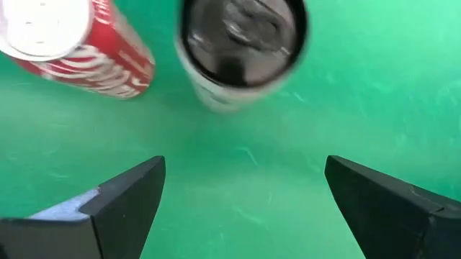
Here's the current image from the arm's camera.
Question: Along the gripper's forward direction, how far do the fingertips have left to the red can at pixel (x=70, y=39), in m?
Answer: 0.033

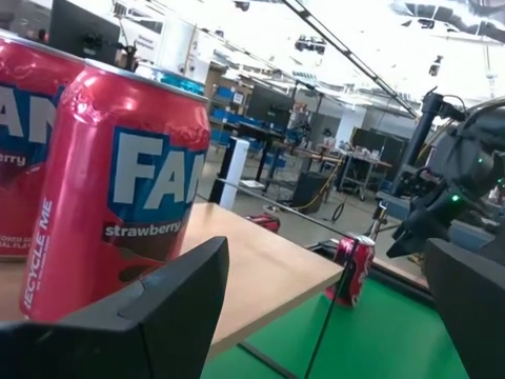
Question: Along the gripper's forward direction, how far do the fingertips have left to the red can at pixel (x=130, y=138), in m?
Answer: 0.032

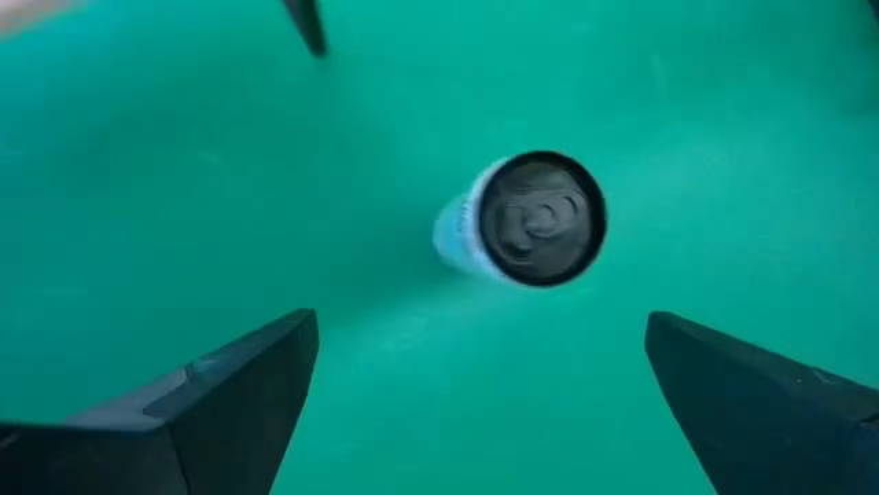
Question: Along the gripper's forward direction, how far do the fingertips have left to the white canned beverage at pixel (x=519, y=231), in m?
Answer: 0.080

